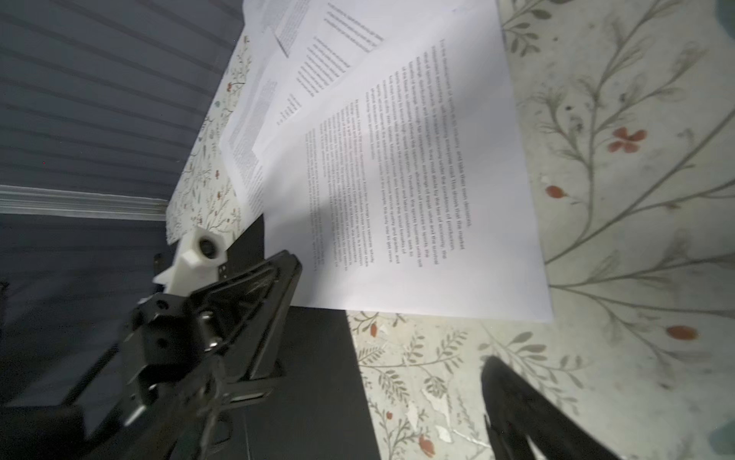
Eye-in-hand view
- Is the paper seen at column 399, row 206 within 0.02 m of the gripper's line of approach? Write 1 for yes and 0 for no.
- 0
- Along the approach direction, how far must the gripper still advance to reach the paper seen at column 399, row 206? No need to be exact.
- About 5 in, forward only.
